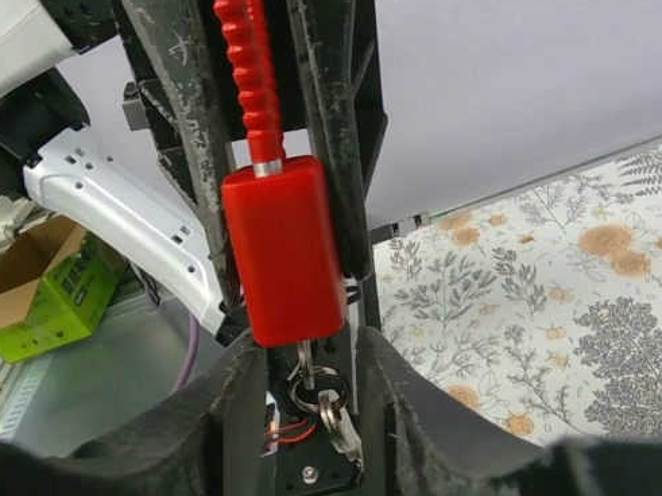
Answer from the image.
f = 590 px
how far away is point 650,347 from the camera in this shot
44.7 centimetres
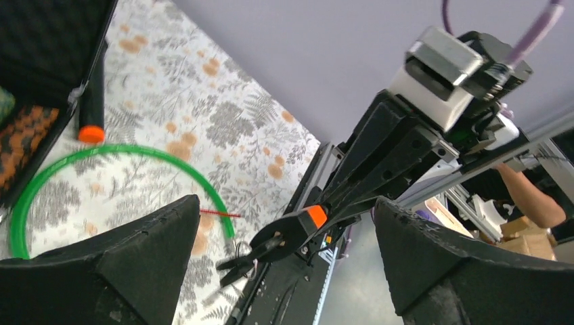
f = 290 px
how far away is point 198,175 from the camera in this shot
52.2 centimetres
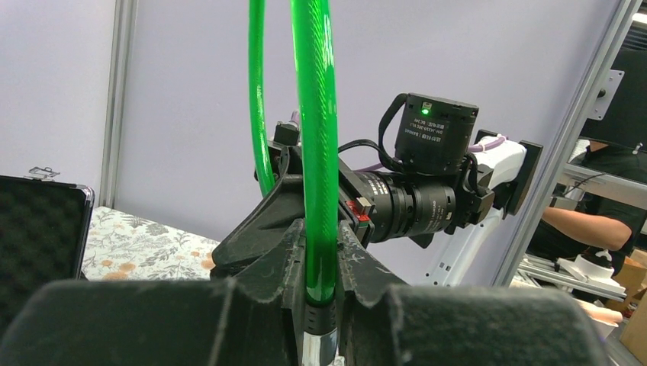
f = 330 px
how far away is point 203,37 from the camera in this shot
76.2 centimetres
